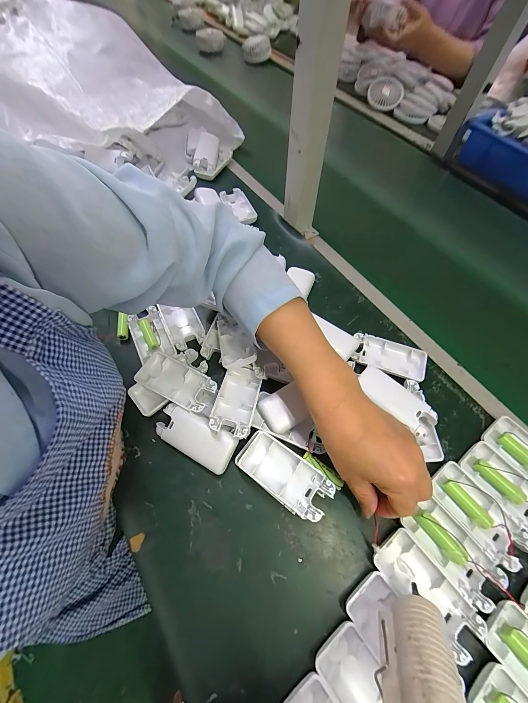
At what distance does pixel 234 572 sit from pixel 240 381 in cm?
19.5

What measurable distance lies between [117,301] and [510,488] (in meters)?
0.43

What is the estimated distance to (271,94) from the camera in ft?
2.54

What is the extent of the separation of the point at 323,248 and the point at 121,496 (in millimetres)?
454

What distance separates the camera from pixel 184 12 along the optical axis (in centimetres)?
102.0

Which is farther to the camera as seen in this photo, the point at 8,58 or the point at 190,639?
the point at 8,58

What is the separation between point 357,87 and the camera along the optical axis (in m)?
0.84

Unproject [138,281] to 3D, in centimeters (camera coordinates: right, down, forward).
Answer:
(-10.3, -5.8, 23.9)

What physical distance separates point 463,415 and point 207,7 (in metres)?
1.60

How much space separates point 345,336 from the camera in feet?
1.25

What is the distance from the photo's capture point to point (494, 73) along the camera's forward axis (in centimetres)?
52.7

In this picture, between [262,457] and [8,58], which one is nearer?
[262,457]

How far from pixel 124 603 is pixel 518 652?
0.40 m

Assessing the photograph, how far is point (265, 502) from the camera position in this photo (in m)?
0.31

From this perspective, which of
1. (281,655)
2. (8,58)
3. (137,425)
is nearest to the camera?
(281,655)

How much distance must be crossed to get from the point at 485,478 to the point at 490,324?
284mm

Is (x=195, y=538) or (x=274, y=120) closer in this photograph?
(x=195, y=538)

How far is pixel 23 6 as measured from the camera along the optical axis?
26.44 inches

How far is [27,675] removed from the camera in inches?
29.46

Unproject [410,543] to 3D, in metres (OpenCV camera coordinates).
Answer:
(0.143, 0.187, 0.282)

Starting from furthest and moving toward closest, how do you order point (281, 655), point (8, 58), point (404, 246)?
point (8, 58) → point (404, 246) → point (281, 655)

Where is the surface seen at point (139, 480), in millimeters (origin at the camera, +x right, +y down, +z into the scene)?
(-137, 142, 317)

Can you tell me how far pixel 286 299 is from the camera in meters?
0.27
